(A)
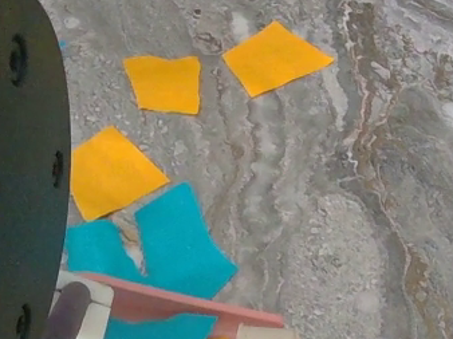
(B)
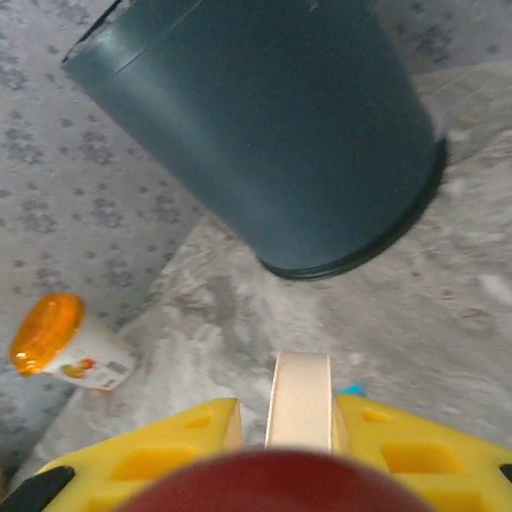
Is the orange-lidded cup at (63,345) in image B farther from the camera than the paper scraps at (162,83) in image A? yes
